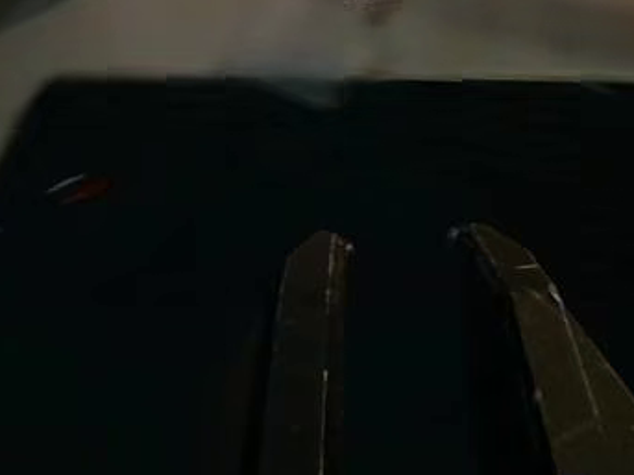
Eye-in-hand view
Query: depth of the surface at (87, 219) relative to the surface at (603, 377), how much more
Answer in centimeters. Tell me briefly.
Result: About 88.8 centimetres further away.
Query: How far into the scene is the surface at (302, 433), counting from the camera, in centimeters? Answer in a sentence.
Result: It's roughly 7.2 centimetres from the lens.
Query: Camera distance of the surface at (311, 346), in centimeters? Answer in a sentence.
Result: It's roughly 8.1 centimetres from the lens.
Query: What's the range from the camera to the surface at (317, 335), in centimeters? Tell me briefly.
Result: Close to 8.3 centimetres.
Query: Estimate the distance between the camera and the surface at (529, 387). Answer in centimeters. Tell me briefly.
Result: 7.6 centimetres.
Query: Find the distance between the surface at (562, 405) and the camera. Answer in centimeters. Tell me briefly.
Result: 7.3 centimetres.
